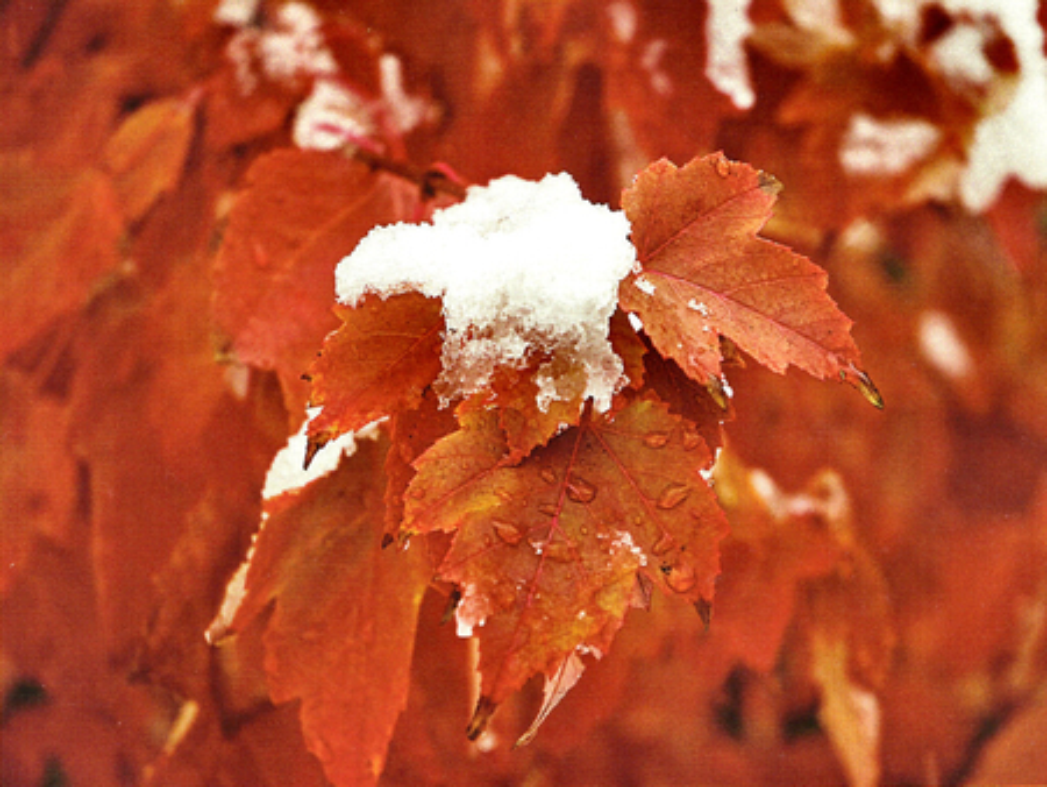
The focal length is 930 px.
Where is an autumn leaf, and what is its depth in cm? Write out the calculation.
Position in the image: (566, 534)
Endpoints: (459, 585), (710, 462)
Apparent span = √((710 - 459)² + (585 - 462)²) = 280 px
True span ≈ 4.9 cm
Depth = focal length · true span / apparent span = 930 · 4.9 / 280 = 16.3 cm
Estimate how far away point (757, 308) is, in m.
0.161
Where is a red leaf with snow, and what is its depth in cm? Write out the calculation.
Position in the image: (296, 252)
Endpoints: (245, 362), (343, 157)
Apparent span = √((343 - 245)² + (362 - 157)²) = 227 px
True span ≈ 5.3 cm
Depth = focal length · true span / apparent span = 930 · 5.3 / 227 = 21.7 cm
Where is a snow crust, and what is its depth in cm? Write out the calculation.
Position in the image: (510, 282)
Endpoints: (354, 250), (615, 303)
Apparent span = √((615 - 354)² + (303 - 250)²) = 266 px
True span ≈ 4.7 cm
Depth = focal length · true span / apparent span = 930 · 4.7 / 266 = 16.4 cm
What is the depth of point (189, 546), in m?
0.226
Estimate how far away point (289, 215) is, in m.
0.215
